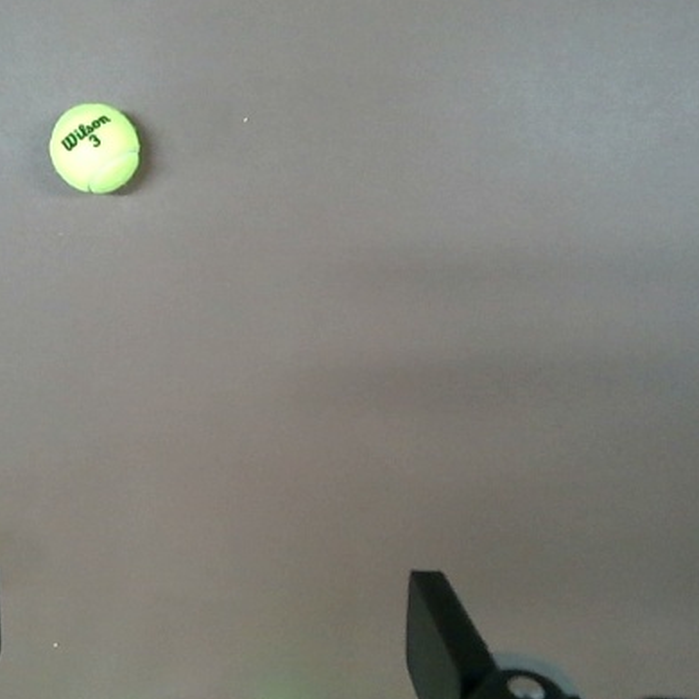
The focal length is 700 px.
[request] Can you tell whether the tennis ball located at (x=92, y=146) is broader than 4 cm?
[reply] yes
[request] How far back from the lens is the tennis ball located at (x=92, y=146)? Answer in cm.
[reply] 52.0
